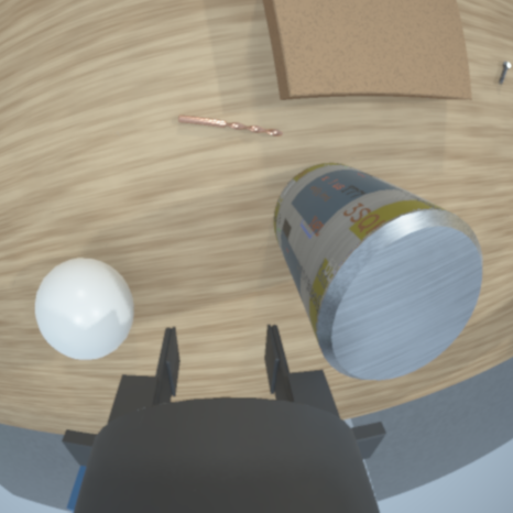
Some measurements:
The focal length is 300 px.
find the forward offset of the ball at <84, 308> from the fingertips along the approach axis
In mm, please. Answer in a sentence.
Only counting the approach direction, the ball at <84, 308> is forward of the fingertip plane by 21 millimeters.
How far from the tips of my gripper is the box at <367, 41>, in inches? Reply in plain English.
Straight-line range from the fingertips to the box at <367, 41>: 6.8 inches.
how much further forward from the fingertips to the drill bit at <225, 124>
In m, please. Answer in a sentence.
Moving straight along its axis, the tool tip reaches the level of the drill bit at <225, 124> after 0.073 meters.
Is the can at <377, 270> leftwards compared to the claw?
No.
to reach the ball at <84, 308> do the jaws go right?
No.
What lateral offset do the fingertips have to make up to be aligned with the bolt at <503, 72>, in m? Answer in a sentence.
The off-center distance of the bolt at <503, 72> from the gripper centerline is 0.222 meters to the right.
